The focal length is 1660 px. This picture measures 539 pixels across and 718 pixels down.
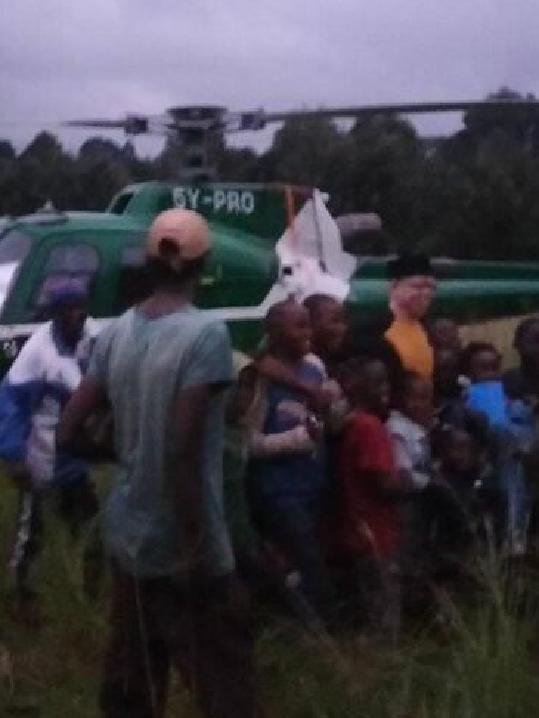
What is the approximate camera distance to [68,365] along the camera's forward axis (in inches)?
268

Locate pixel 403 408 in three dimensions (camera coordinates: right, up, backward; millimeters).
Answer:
(508, -186, -6285)

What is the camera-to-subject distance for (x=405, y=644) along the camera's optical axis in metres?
5.26

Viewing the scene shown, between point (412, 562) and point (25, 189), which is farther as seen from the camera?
point (25, 189)

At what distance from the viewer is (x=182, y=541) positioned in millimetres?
4124

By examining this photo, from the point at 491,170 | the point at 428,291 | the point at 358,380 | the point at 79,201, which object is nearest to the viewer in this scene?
the point at 358,380

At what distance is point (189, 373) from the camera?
4101mm

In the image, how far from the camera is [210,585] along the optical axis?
4.18 meters

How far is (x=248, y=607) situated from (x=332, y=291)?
6.10 meters

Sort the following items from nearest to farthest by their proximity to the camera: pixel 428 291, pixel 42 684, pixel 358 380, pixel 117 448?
pixel 117 448 < pixel 42 684 < pixel 358 380 < pixel 428 291

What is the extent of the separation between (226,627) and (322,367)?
2252 mm

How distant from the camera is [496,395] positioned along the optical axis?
267 inches

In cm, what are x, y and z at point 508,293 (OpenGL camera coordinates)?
(172, 47, -1196)

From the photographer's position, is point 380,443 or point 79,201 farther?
point 79,201

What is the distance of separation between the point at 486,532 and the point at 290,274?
17.4 ft

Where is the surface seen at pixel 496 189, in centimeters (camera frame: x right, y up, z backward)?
(189, 140, -1377)

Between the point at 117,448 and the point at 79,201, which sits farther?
the point at 79,201

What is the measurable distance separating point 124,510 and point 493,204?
983cm

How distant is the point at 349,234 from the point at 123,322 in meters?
7.11

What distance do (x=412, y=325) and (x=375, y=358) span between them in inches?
36.1

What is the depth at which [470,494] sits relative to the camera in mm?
6115

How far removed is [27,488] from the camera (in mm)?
6596

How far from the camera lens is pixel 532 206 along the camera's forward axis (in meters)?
13.6
